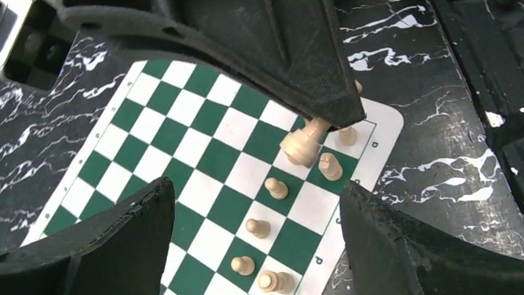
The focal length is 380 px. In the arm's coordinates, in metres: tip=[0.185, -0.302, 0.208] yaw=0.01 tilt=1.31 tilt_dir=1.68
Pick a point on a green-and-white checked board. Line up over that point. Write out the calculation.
Green-and-white checked board: pixel (190, 128)
Where the gripper would land: (339, 251)
Offset right in the image ≈ -0.151 m
Offset up in the image ≈ 0.138 m
Image right, in the arm's axes = (cos(yaw), sin(yaw)) = (cos(0.01), sin(0.01)) = (1.000, 0.010)
Image up, in the arm's axes = (-sin(yaw), cos(yaw)) = (-0.010, 1.000)
Move = offset right × image right + offset up × image up = -0.151 × (1.000, 0.010) + 0.138 × (-0.010, 1.000) = (-0.152, 0.136) m
Target = tip + move = (0.185, -0.302) + (-0.152, 0.136) = (0.033, -0.166) m
Length of the move = √((-0.152)² + 0.136²) = 0.204 m
Already lined up (within 0.02 m)? 0.204 ≥ 0.02, so no
